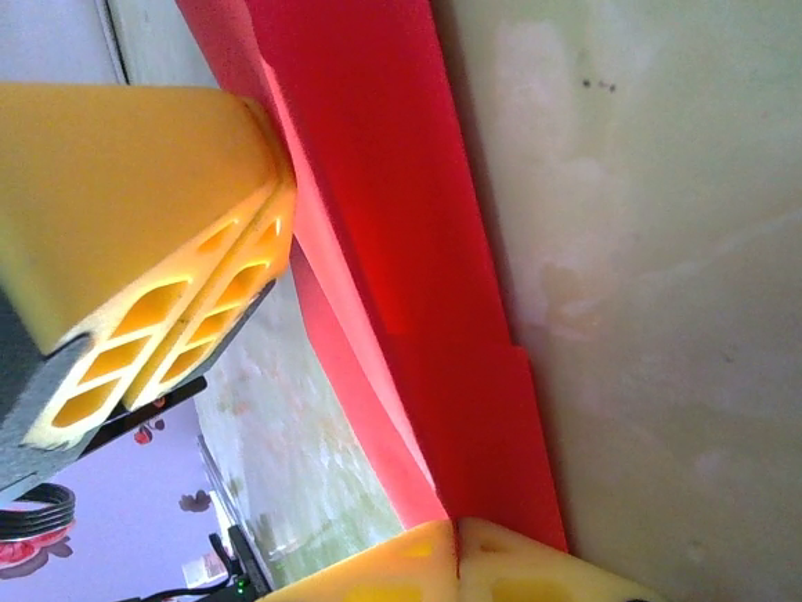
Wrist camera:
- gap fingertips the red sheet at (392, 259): 5.1 cm
